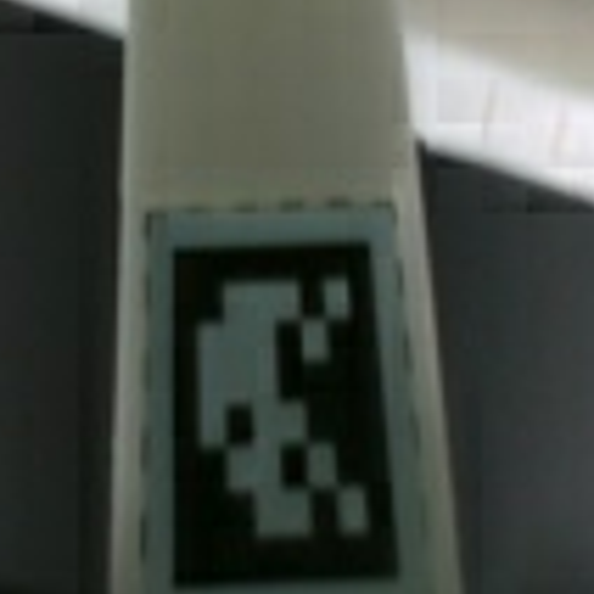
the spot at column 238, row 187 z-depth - 0.088m
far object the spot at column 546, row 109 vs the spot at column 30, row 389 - The spot at column 30, row 389
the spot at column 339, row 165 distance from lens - 0.090m
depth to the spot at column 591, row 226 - 0.317m
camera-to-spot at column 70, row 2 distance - 0.257m
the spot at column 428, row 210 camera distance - 0.322m
